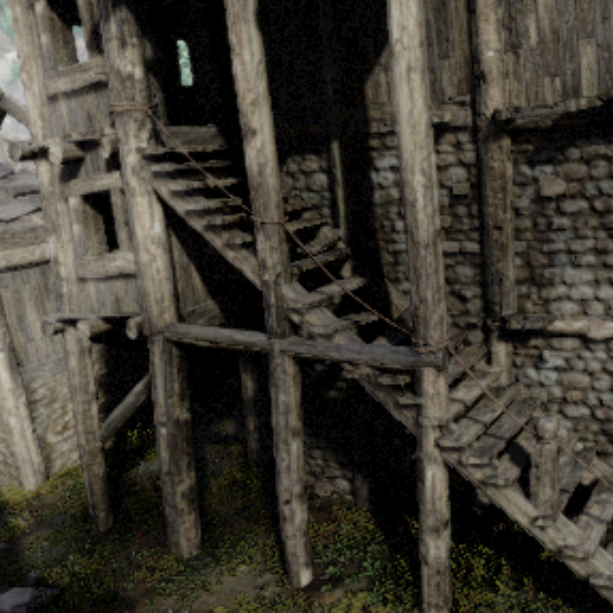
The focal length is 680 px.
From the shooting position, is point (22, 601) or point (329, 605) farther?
point (22, 601)

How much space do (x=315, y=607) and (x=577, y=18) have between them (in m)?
8.96

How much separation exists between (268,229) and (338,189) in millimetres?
2144

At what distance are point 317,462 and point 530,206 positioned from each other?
20.2 ft

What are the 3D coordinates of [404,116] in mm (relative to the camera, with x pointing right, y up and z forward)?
(1172, 2155, 7933)

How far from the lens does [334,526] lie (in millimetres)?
11642

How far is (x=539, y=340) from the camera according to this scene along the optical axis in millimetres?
9766

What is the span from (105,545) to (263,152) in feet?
25.5

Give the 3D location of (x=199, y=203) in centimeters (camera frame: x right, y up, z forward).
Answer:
(-143, 140, 1001)

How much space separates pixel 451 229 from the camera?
404 inches

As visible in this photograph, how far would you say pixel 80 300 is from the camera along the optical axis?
12178 mm

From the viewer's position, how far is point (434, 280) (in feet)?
26.9

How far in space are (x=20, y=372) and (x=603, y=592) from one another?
1257 centimetres

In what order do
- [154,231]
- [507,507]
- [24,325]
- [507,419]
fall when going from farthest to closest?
[24,325] > [154,231] > [507,419] > [507,507]

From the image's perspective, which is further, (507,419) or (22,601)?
(22,601)

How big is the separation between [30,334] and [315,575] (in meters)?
8.89

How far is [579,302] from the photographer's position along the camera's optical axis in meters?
9.31

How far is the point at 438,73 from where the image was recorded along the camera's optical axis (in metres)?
9.89

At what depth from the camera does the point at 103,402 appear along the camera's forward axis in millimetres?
17401

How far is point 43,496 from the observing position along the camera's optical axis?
15517 mm

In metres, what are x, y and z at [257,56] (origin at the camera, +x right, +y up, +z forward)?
(-0.55, 3.13, 9.07)

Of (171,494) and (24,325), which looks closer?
(171,494)

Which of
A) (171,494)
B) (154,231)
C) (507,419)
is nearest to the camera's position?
(507,419)
